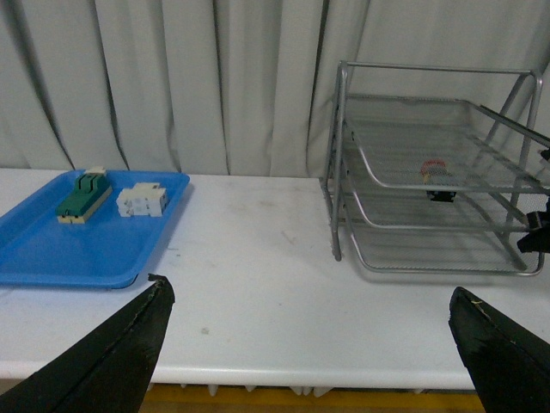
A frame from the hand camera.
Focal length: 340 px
How far away does the spot at (466, 64) sit from the point where this was shot in metres? Leave out the unit. 0.616
I need to know which is nearer the camera, the spot at (203, 297) or the spot at (347, 239). spot at (203, 297)
Less than 0.8m from the camera: is that where the spot at (186, 362) is? Yes.
How far from the camera would you say the spot at (467, 269) is in metres? Leave out the unit. 0.495
Give an estimate of the distance between the spot at (392, 57) and the spot at (466, 64). Give it in metres. Leave out the unit. 0.138
